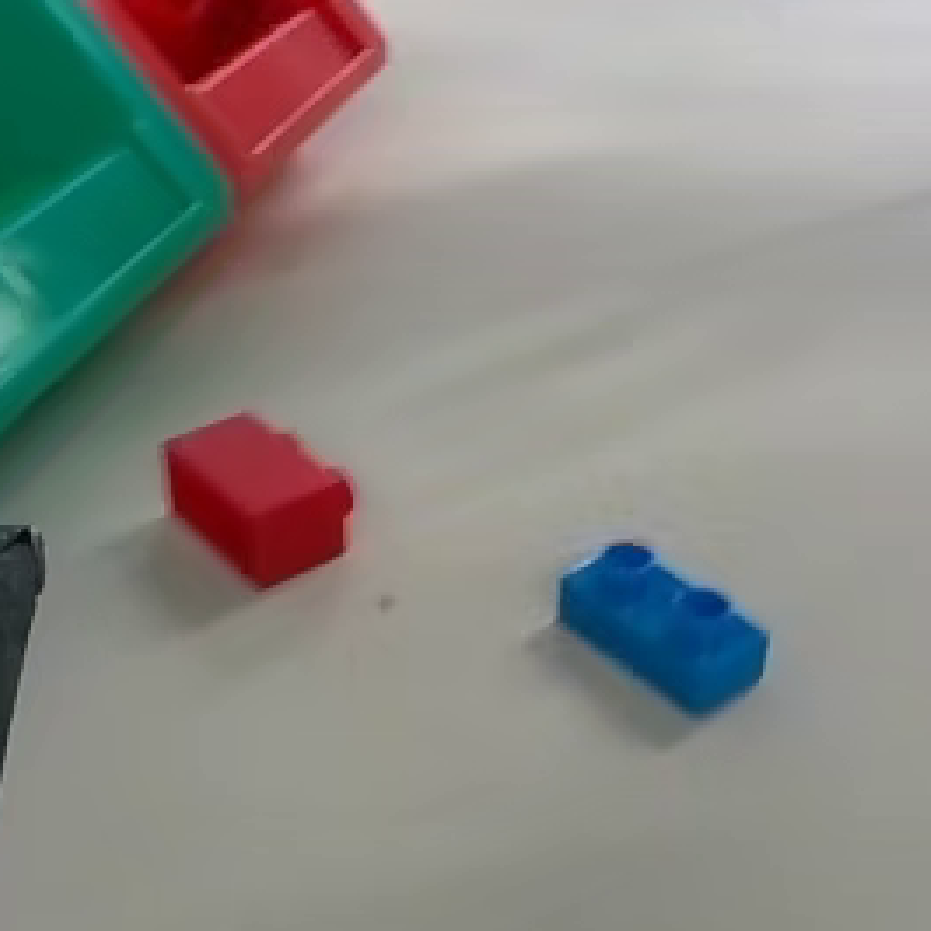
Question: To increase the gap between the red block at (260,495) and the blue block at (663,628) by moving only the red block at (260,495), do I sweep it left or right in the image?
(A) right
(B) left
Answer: (B)

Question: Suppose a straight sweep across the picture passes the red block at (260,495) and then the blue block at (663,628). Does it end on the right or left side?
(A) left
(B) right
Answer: (B)

